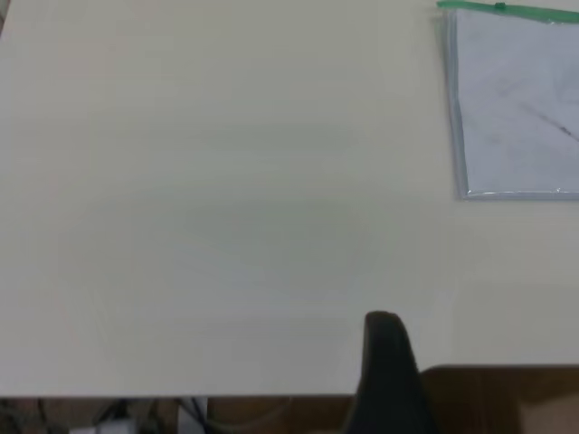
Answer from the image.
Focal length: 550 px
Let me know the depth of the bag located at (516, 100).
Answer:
22.5 in.
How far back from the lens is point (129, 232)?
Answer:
20.1 in.
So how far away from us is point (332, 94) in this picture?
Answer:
22.7 in.
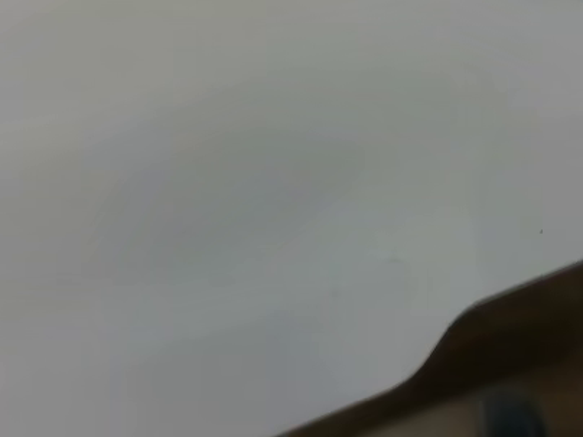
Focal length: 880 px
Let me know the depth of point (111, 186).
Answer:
18.7 in.
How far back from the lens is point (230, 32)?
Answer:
19.5 in.
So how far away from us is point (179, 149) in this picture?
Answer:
18.8 in.
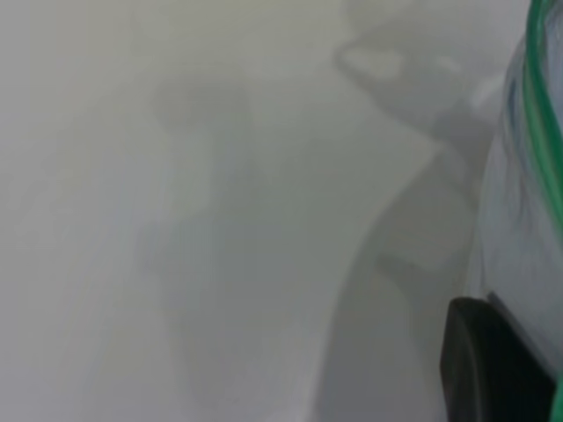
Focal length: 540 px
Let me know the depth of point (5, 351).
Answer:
10.3 in.
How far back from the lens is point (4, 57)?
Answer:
13.1 in.
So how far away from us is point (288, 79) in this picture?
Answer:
12.8 in.
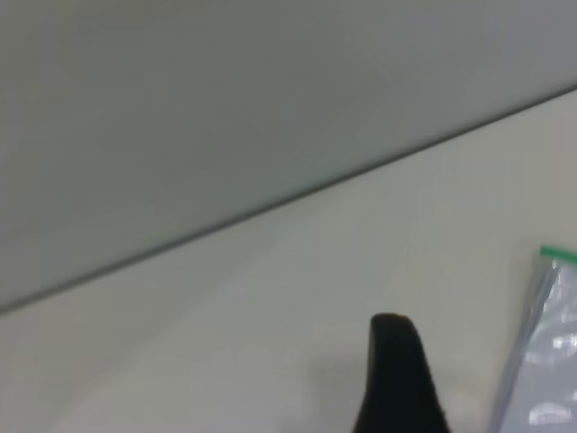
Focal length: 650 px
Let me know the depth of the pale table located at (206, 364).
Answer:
25.4 in.
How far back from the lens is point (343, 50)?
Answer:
19.0 in.
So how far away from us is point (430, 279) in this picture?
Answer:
24.8 in.
